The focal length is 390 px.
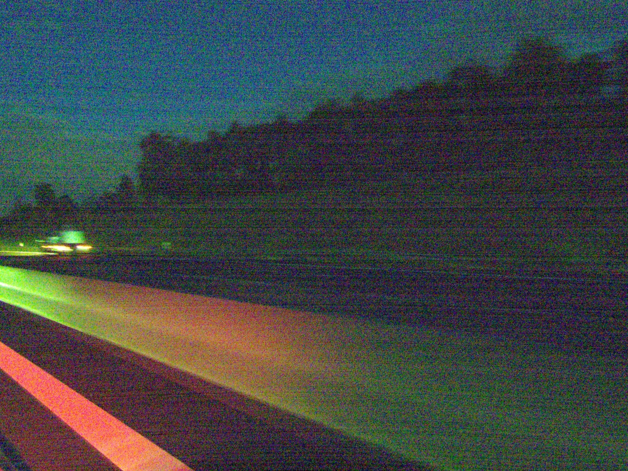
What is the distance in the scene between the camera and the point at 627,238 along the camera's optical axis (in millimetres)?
19448

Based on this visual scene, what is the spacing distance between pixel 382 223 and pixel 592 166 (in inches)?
561

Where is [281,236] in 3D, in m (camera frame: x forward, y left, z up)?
(35.38, 3.02, -0.11)

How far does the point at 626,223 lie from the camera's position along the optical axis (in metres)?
20.4

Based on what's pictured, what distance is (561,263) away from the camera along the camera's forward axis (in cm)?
1923

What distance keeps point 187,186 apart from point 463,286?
7264cm

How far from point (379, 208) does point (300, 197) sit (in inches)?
548

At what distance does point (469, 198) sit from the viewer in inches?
1128

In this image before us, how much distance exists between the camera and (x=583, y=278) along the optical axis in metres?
14.6

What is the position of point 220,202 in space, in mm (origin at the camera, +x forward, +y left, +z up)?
(61681, 14888, 5086)

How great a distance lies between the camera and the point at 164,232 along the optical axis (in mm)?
50866

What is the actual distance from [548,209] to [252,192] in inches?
1713

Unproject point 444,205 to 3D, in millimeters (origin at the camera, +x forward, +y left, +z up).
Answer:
(29110, -9533, 2144)

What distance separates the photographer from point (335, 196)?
40.0 m

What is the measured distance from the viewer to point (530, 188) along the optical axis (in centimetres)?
2688

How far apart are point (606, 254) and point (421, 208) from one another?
1280 centimetres

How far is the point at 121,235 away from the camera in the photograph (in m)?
58.0

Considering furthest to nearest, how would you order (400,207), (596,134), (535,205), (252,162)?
(252,162) > (596,134) > (400,207) > (535,205)

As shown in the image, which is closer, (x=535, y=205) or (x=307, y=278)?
(x=307, y=278)

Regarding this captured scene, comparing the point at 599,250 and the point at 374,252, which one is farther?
the point at 374,252

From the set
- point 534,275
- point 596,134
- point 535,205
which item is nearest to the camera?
point 534,275

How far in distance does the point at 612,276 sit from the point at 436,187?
734 inches

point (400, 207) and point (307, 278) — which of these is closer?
point (307, 278)
